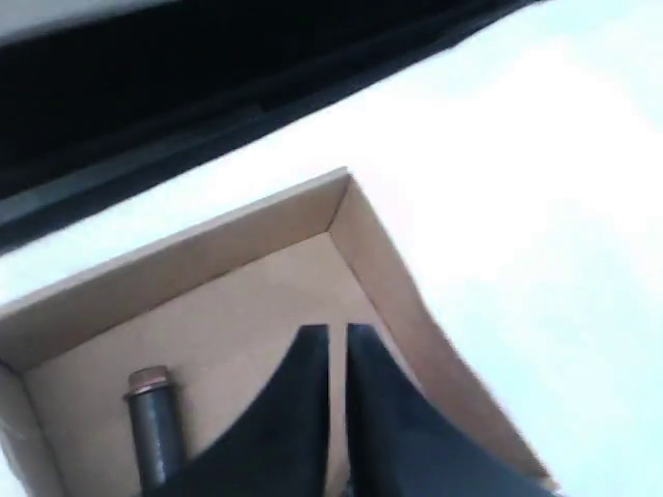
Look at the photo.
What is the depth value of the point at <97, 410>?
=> about 209 mm
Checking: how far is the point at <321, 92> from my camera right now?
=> about 307 mm
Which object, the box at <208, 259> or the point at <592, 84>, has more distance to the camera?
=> the point at <592, 84>
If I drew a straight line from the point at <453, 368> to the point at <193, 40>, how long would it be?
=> about 214 mm
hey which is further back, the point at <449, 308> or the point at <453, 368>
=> the point at <449, 308>
